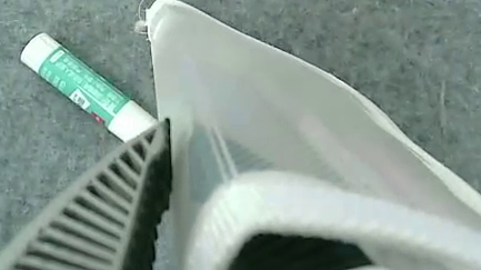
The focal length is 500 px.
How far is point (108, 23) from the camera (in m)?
0.30
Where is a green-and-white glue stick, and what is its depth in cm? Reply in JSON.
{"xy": [83, 89], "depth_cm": 27.7}
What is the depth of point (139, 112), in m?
0.28
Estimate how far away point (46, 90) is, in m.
0.29
